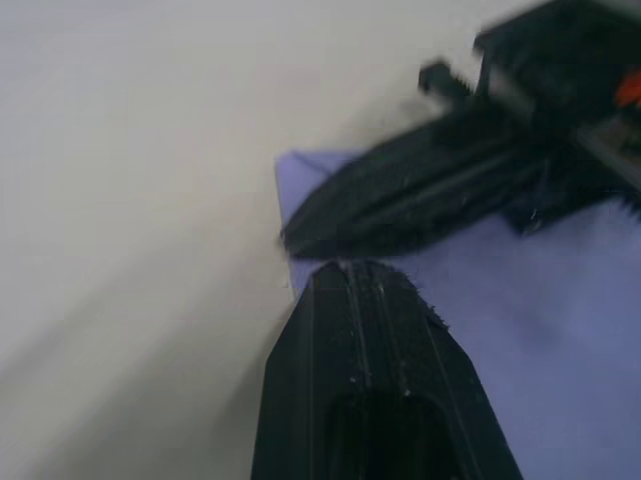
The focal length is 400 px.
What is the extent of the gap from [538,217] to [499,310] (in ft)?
0.121

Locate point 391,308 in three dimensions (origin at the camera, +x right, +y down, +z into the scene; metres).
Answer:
(0.012, 0.012, 0.069)

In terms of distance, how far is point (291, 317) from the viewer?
0.239 ft

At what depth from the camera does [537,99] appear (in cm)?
10.2

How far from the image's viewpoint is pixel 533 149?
11.3 centimetres

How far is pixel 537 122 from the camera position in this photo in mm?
108

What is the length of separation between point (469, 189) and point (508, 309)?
0.038 m

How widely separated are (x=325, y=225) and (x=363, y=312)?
48 mm

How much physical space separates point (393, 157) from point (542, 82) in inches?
1.66

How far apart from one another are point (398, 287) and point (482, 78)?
80 mm

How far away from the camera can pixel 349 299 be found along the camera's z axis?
0.232 feet

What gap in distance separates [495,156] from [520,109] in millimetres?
14

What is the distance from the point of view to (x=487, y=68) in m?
0.113

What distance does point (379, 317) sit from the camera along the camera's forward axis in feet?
0.218

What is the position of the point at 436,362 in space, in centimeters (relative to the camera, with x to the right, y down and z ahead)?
(1.8, 1.9, 6.1)

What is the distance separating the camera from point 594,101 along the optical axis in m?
0.098

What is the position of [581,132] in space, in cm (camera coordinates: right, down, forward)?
(7.2, -3.0, 10.8)

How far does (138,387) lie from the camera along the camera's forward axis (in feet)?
0.336
